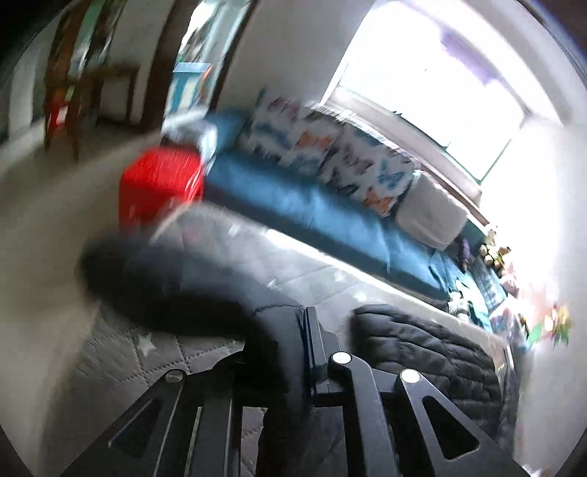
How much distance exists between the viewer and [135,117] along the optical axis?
1428 millimetres

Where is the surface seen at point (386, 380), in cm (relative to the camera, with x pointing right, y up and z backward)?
(3.4, -4.7, -6.8)

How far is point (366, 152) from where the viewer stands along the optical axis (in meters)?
1.665

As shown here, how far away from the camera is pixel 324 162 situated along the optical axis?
1778 mm

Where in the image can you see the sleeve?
(176,279)

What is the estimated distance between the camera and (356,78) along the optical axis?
210.6 cm

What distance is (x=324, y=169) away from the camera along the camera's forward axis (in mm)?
1811

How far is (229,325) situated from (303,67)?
2.165 m

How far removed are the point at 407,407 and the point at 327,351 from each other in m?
0.043

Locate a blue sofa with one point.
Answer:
(312, 209)

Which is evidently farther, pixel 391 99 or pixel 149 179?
pixel 391 99

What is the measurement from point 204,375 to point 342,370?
50 mm

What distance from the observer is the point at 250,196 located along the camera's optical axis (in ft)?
4.168

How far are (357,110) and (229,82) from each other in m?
1.481

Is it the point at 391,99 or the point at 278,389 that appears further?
the point at 391,99

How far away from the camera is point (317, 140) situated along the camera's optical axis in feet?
5.497

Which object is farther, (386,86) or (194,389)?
(386,86)

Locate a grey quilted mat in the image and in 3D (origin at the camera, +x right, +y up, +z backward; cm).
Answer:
[147,349], at (-18.7, -12.5, -22.4)

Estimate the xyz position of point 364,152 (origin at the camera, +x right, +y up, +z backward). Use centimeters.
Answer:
(57.9, 81.1, -166.8)

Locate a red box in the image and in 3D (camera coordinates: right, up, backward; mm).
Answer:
[161, 184], at (-543, 275, -786)

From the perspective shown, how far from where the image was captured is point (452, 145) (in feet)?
7.825
